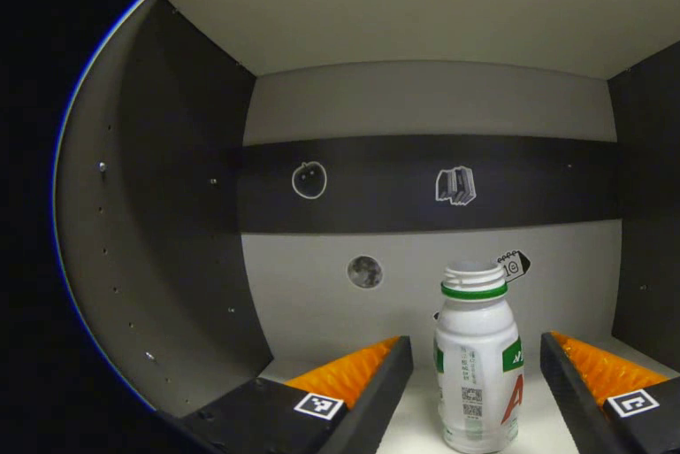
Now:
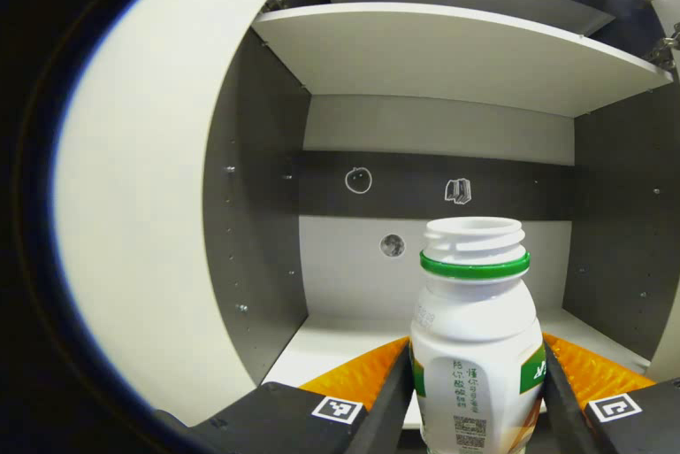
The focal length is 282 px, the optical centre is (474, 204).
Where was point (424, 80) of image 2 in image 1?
[391, 29]
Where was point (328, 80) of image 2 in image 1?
[272, 51]
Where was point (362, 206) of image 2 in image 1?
[321, 217]
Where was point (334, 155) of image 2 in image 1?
[279, 148]
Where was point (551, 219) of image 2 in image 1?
[591, 220]
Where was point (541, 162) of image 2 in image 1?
[571, 138]
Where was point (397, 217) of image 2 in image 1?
[368, 230]
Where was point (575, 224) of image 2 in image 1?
[626, 223]
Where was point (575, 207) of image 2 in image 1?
[625, 200]
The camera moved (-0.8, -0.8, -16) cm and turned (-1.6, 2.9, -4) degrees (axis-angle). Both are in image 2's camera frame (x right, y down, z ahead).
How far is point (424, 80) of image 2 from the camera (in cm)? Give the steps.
Same point in image 1: (391, 29)
Lens distortion: too large to triangulate
Depth by eye ≈ 38.1 cm
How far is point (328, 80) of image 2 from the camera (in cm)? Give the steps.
Same point in image 1: (272, 51)
Lens distortion: too large to triangulate
Depth by eye ≈ 35.6 cm
